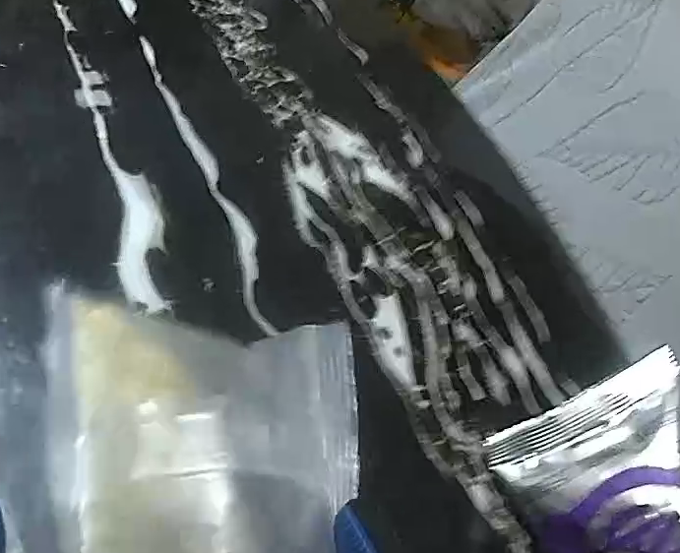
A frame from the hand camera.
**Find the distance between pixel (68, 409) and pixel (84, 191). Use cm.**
~7 cm

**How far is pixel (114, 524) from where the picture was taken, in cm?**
~12 cm

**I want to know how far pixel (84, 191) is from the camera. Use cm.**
~17 cm

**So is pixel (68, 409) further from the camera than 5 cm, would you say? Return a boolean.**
true

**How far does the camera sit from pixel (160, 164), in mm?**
~187 mm

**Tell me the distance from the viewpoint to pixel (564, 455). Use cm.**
~16 cm

